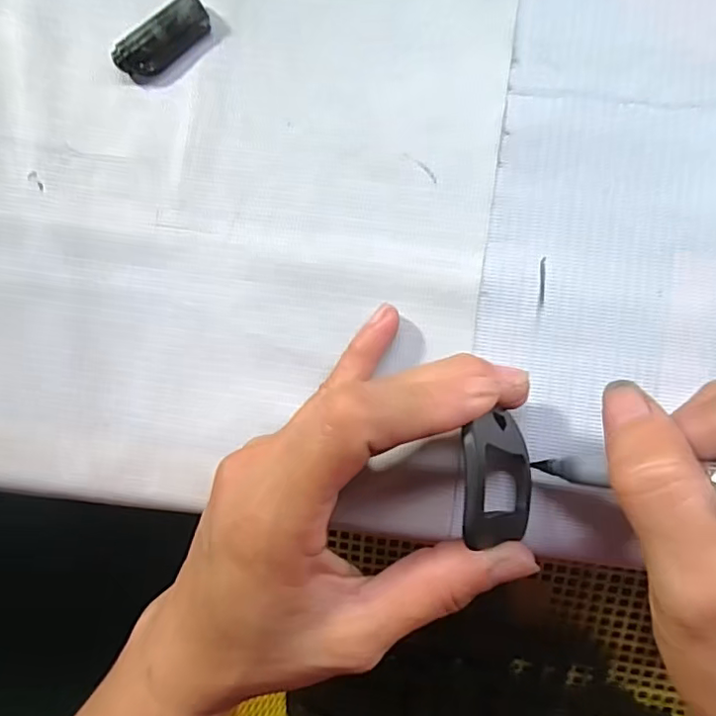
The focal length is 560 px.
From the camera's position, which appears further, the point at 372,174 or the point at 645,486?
the point at 372,174

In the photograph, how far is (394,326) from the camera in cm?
19.6

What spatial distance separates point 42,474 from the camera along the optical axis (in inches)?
8.34

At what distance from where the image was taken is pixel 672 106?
196 millimetres

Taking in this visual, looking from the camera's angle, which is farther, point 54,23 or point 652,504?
point 54,23

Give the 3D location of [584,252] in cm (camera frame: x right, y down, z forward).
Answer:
(8.0, -3.7, 19.7)

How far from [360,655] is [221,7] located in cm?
23.1

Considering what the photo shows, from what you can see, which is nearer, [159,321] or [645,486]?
[645,486]

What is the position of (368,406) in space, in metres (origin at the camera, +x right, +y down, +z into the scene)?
(0.003, 0.012, 0.136)

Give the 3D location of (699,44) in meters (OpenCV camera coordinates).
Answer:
(0.120, -0.110, 0.195)

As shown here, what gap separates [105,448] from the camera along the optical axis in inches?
8.39

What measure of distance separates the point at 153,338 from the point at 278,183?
7.5 cm

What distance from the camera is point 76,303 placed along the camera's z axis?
0.212m

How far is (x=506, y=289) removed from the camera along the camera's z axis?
199 millimetres

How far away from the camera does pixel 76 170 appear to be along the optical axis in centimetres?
21.8

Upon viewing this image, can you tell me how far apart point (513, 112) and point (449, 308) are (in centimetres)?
7.5

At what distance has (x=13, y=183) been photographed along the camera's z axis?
0.219 meters

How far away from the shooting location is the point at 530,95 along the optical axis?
0.660ft

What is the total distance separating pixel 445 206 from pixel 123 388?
139 mm

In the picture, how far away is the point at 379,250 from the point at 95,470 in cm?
13.5

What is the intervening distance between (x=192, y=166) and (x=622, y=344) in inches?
6.74
